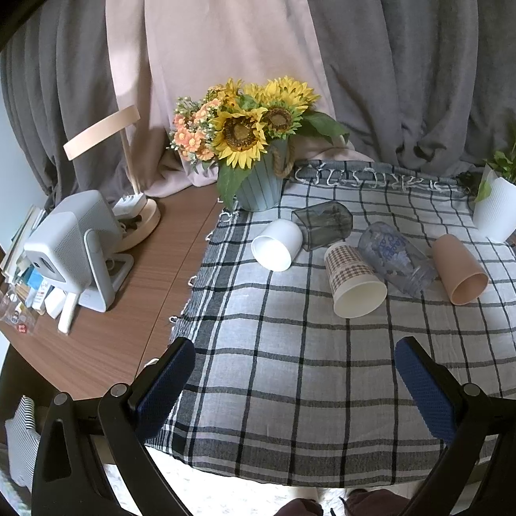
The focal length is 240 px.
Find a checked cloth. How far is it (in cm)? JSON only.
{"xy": [297, 357], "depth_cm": 29.6}
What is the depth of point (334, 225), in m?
0.41
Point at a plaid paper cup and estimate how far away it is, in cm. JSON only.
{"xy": [353, 280], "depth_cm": 29.1}
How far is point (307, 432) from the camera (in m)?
0.23
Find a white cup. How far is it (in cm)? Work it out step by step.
Position in the image: (276, 246)
Edge pixels: (260, 264), (298, 226)
Size in pixels = √((298 - 260)² + (264 - 226)²) = 54 px
Real size ≈ 8.5 cm
Depth = focal length × real size / size in pixels = 240 × 8.5 / 54 = 37.8 cm
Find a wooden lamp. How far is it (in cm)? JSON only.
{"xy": [151, 219], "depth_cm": 47.8}
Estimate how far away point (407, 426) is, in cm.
22.3
